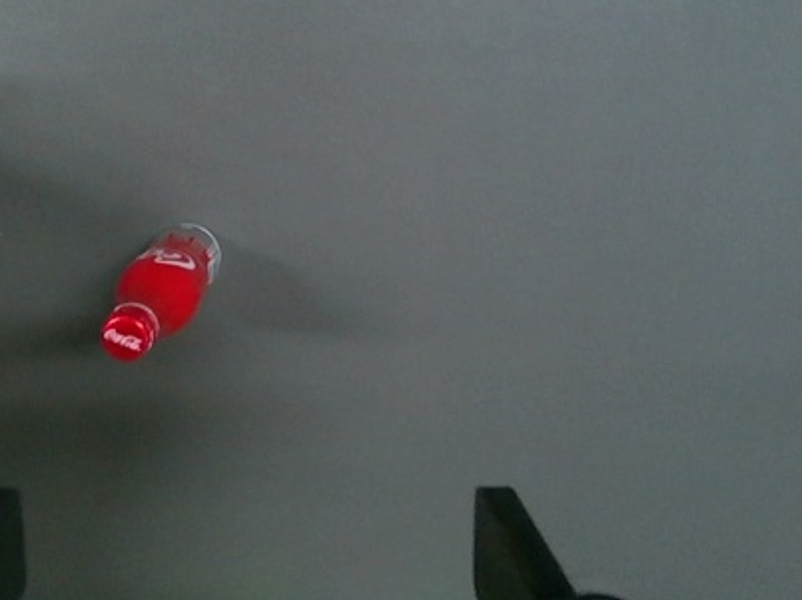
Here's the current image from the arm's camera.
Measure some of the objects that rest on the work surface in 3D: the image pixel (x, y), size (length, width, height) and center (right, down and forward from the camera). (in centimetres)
1. red coca-cola bottle: [160, 292]; [4.9, 4.0, 18.5]; [-14.9, -1.5, 49.4] cm

